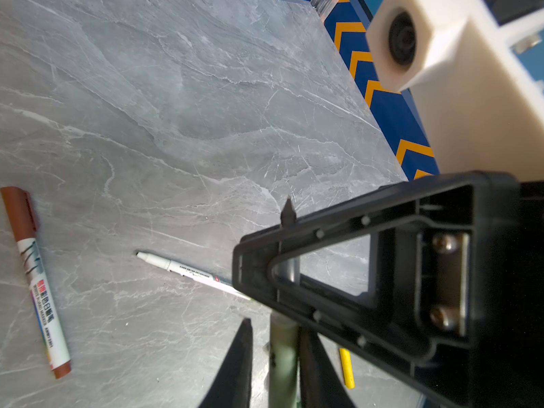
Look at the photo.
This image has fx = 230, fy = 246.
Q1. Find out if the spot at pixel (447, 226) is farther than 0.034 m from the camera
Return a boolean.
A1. True

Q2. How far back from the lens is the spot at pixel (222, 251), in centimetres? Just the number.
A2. 26.4

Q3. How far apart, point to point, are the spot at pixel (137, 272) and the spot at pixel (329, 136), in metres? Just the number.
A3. 0.359

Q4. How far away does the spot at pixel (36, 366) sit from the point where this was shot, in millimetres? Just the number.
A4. 172

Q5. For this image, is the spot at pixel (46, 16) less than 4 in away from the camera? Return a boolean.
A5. False

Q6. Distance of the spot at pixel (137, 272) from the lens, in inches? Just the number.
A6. 8.6

